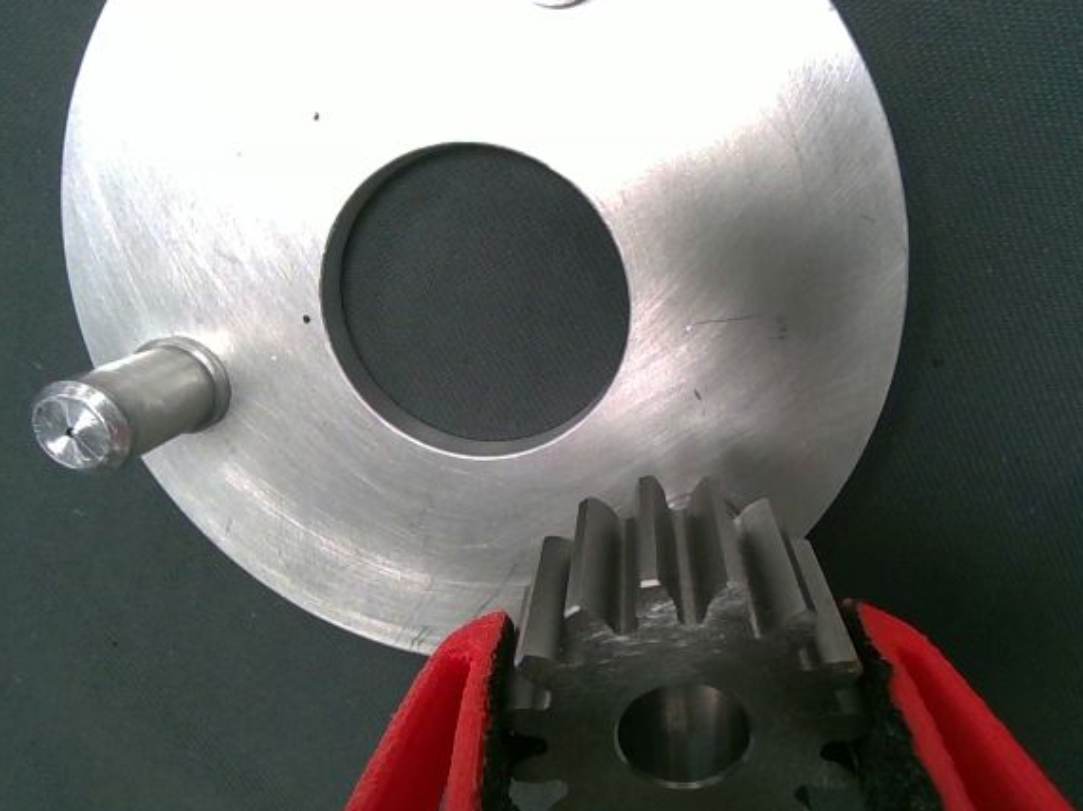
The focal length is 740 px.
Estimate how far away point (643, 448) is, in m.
0.118
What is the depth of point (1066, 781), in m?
0.146
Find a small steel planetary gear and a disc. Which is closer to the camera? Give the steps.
Small steel planetary gear: at (687, 662), depth ≈ 7.8 cm
Disc: at (715, 122), depth ≈ 10.0 cm
Comparison: 7.8 < 10.0
Answer: small steel planetary gear
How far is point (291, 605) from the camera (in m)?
0.140
